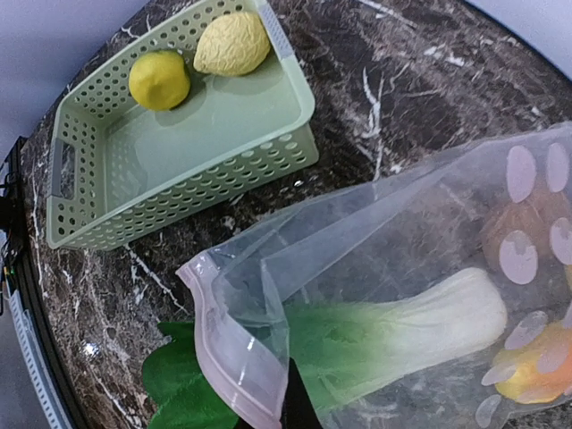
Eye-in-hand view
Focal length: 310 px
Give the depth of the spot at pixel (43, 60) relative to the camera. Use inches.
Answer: The camera is 17.2 in from the spot at pixel (43, 60).
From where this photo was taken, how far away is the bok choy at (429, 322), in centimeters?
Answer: Roughly 18.7 cm from the viewpoint.
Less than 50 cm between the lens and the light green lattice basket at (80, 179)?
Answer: yes
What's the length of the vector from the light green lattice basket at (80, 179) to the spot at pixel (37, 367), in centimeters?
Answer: About 32.4 cm apart.
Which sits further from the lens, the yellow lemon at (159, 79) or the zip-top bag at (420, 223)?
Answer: The yellow lemon is the farther one.
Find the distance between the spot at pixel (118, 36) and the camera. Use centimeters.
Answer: The depth is 46.2 cm.
